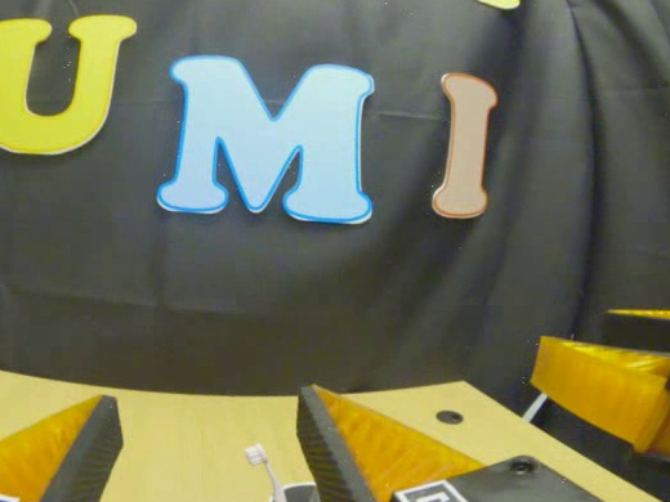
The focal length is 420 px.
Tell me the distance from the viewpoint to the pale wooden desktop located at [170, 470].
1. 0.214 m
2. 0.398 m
2.
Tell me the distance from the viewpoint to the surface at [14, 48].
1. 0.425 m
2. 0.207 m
1.
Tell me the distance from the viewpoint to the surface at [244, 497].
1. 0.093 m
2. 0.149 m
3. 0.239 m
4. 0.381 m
4.
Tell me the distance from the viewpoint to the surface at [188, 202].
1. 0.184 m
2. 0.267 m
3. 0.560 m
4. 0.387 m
3.
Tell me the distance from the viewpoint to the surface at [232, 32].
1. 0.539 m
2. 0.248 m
1.
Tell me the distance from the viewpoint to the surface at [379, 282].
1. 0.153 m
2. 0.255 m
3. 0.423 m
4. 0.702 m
4.
